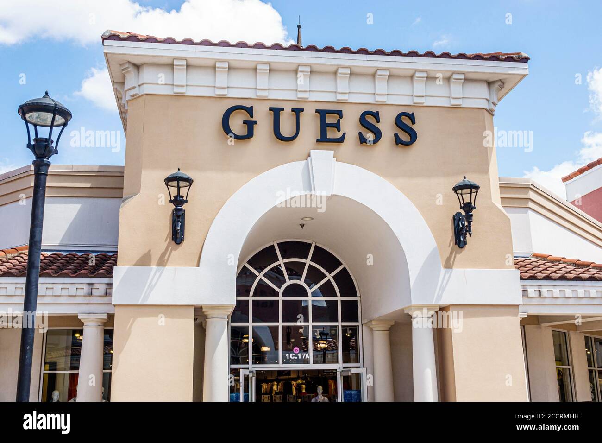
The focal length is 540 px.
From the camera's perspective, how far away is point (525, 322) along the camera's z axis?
12.3 m

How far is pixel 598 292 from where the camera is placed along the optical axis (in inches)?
391

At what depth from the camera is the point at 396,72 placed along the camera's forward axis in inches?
388

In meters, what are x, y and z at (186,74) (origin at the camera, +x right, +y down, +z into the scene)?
(-1.99, -2.55, 9.45)

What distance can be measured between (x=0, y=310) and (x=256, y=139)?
16.7ft

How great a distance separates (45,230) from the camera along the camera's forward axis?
38.8 ft

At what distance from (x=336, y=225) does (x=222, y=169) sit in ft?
9.23

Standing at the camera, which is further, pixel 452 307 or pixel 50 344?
pixel 50 344

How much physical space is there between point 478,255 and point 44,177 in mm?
6958

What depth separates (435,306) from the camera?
9.16 meters

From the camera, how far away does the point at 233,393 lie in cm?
1111

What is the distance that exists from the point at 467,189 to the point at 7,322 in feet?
27.3

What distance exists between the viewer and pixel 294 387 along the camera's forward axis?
38.8 ft

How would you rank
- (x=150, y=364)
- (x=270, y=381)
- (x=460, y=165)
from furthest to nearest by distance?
(x=270, y=381) > (x=460, y=165) > (x=150, y=364)

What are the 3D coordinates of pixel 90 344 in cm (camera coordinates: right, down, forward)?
(-355, 207, 914)

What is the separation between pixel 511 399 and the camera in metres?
8.80

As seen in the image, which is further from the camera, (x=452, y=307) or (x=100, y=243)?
(x=100, y=243)

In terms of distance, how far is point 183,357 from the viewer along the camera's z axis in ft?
27.6

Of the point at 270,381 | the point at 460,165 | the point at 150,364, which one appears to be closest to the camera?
the point at 150,364

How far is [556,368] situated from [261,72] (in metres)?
9.49

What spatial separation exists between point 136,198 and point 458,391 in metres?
6.10

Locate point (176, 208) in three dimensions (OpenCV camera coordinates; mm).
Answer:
(-1988, -211, 8695)

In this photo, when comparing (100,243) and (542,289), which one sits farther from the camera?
(100,243)
